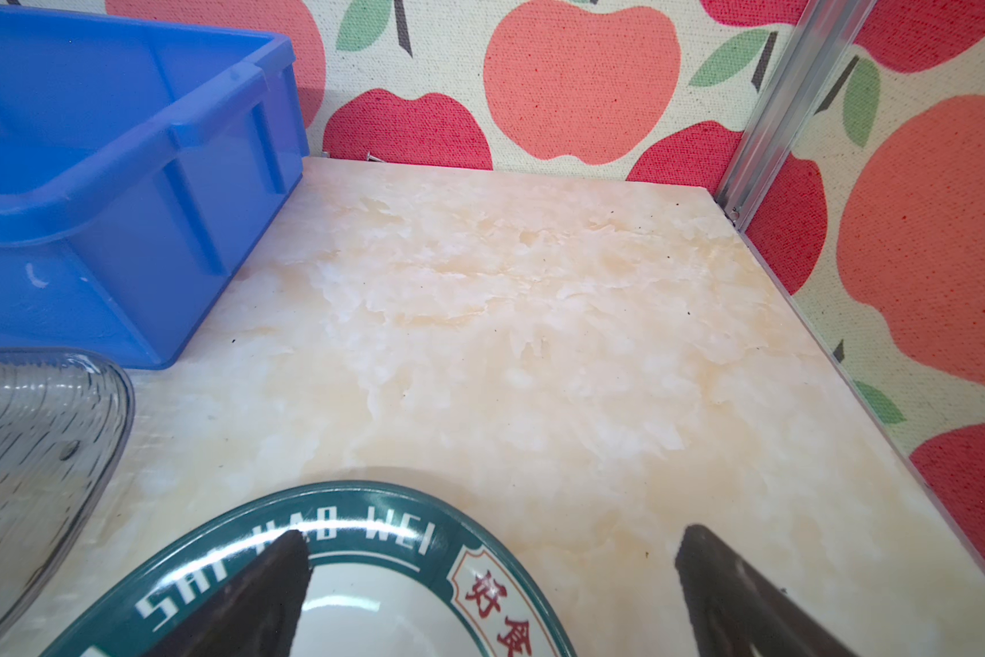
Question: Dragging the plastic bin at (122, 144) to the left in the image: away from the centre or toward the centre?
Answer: away from the centre

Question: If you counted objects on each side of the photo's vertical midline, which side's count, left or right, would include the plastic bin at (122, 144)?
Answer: left

